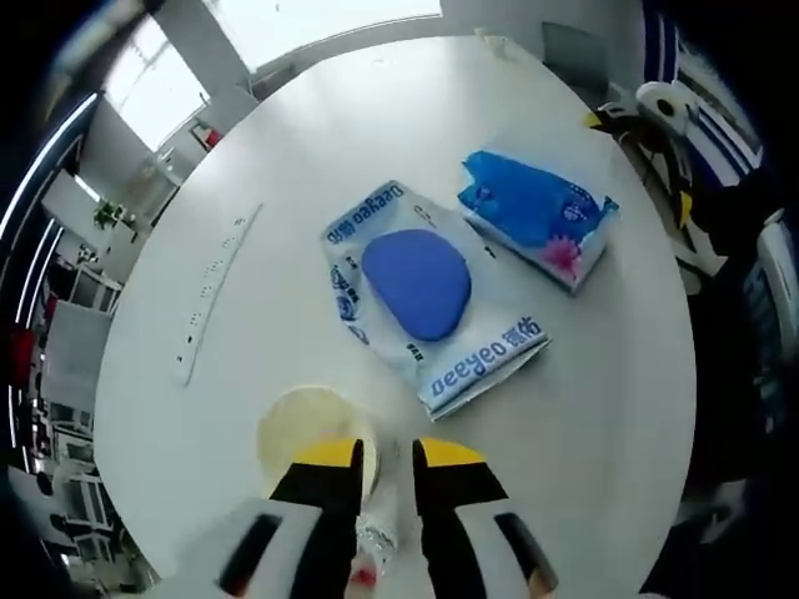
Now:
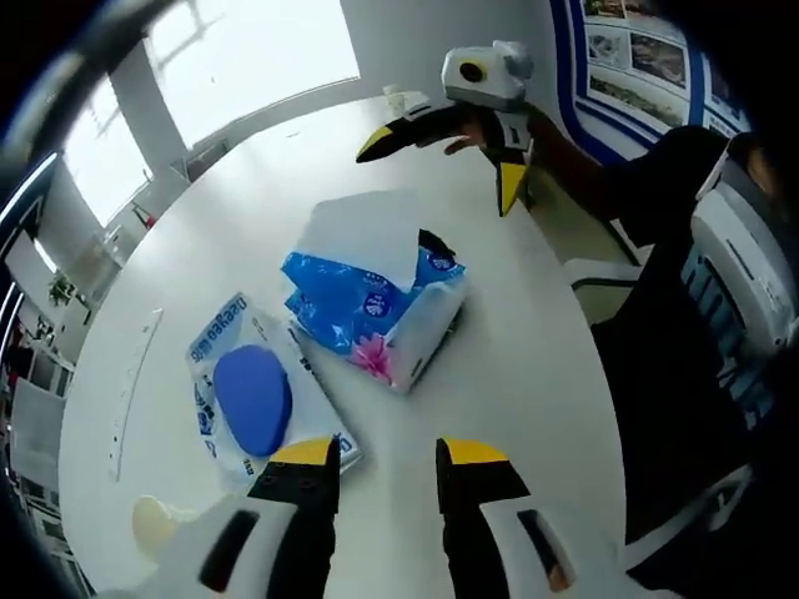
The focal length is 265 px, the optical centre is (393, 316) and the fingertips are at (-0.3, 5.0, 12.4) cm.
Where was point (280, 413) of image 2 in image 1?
[461, 297]
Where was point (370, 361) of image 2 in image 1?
[560, 257]
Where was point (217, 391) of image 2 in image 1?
[368, 273]
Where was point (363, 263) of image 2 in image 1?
[566, 174]
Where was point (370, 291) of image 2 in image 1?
[568, 199]
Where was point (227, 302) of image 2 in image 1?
[378, 188]
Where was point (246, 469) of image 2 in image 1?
[413, 355]
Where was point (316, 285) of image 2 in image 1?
[506, 183]
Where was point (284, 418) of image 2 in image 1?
[463, 302]
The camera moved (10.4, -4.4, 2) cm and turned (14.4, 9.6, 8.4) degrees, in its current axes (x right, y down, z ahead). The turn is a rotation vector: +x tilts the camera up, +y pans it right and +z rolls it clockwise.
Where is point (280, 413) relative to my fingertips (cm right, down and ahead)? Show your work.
In image 1: (461, 297)
Lens distortion: too large to triangulate
Depth: about 17.7 cm
Right of the camera: about -8.6 cm
Down from the camera: about 7.3 cm
Offset = (right, down, depth) - fingertips = (-8.6, 7.3, 17.7) - (-0.3, 5.0, 12.4) = (-8.3, 2.3, 5.3) cm
Between the fingers? no
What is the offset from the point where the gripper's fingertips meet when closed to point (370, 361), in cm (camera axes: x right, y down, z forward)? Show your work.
In image 1: (560, 257)
Lens distortion: too large to triangulate
Depth: about 17.0 cm
Right of the camera = (x - centre x) * depth / focal length = (370 - 393) * 17.0 / 265 = -1.5 cm
Down from the camera = (y - centre y) * depth / focal length = (361 - 316) * 17.0 / 265 = 2.9 cm
Offset = (right, down, depth) - fingertips = (-1.5, 2.9, 17.0) - (-0.3, 5.0, 12.4) = (-1.2, -2.1, 4.6) cm
Between the fingers? no
